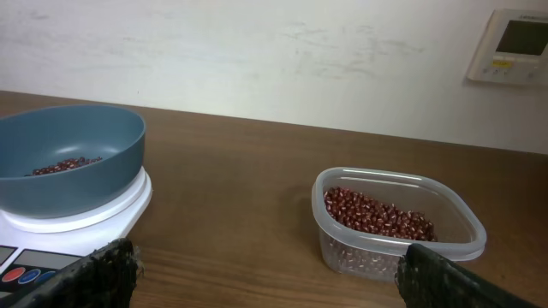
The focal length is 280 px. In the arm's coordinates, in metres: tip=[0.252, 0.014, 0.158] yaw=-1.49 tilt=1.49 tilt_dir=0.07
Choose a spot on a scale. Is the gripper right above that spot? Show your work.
Scale: pixel (43, 243)
Spot straight below the gripper: below the image
Gap right in the image ≈ -0.213 m
Gap up in the image ≈ 0.124 m
Image right, in the arm's axes = (cos(yaw), sin(yaw)) = (cos(-1.49), sin(-1.49)) = (0.081, -0.997)
Image up, in the arm's axes = (-sin(yaw), cos(yaw)) = (0.997, 0.081)
Move = gap right × image right + gap up × image up = -0.213 × (0.081, -0.997) + 0.124 × (0.997, 0.081) = (0.106, 0.222) m
Goal = tip + move = (0.252, 0.014) + (0.106, 0.222) = (0.358, 0.236) m
Length of the move = √(0.106² + 0.222²) = 0.246 m
Lined up (within 0.02 m)? 0.246 ≥ 0.02, so no
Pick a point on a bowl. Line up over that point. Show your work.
Bowl: pixel (50, 135)
Spot straight below the gripper: below the image
Gap right in the image ≈ -0.276 m
Gap up in the image ≈ 0.248 m
Image right, in the arm's axes = (cos(yaw), sin(yaw)) = (cos(-1.49), sin(-1.49)) = (0.081, -0.997)
Image up, in the arm's axes = (-sin(yaw), cos(yaw)) = (0.997, 0.081)
Move = gap right × image right + gap up × image up = -0.276 × (0.081, -0.997) + 0.248 × (0.997, 0.081) = (0.225, 0.295) m
Goal = tip + move = (0.252, 0.014) + (0.225, 0.295) = (0.477, 0.309) m
Length of the move = √(0.225² + 0.295²) = 0.371 m
Lined up before moving (within 0.02 m)? 0.371 ≥ 0.02, so no
